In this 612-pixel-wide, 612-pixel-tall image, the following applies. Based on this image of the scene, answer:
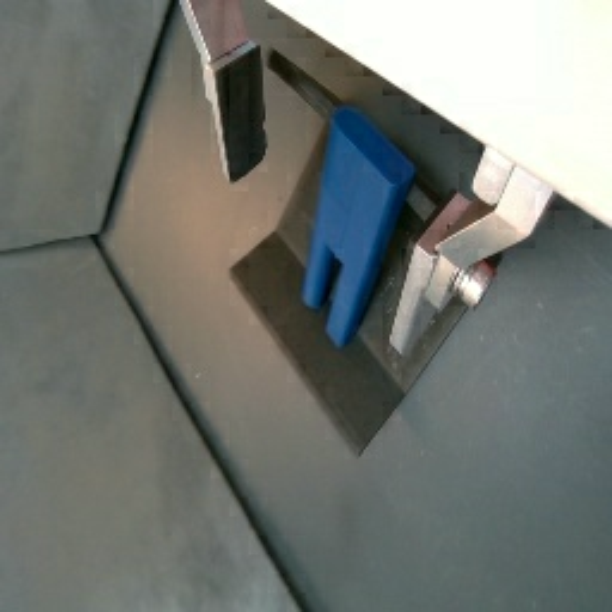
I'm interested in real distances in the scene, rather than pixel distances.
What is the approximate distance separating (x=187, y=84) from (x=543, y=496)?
32.3cm

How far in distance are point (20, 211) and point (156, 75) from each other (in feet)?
0.572

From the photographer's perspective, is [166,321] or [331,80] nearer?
[331,80]

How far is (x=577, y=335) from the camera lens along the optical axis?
0.588ft

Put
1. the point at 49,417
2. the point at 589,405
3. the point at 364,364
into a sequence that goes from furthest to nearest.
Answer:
the point at 49,417 → the point at 364,364 → the point at 589,405

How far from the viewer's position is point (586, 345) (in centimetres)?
17.8

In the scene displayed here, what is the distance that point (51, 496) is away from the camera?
0.977 ft

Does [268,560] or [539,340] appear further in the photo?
[268,560]

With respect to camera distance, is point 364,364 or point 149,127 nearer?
point 364,364

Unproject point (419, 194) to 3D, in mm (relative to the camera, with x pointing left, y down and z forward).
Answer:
(-52, -36, 160)

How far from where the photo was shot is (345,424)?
21.0cm

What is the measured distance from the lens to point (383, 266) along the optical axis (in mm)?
221

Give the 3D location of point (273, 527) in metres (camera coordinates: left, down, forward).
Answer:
(0.020, 0.130, 0.291)

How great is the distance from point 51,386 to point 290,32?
300mm

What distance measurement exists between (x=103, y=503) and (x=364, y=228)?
0.268 meters

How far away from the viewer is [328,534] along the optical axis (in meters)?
0.264

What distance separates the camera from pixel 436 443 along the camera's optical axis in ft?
0.720

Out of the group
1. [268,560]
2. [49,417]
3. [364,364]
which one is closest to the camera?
[364,364]

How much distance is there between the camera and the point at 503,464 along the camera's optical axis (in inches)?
7.91

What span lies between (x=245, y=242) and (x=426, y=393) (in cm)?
15.3

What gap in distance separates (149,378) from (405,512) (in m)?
0.228

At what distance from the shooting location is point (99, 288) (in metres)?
0.365

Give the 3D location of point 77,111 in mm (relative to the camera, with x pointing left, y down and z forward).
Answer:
(196, -129, 327)
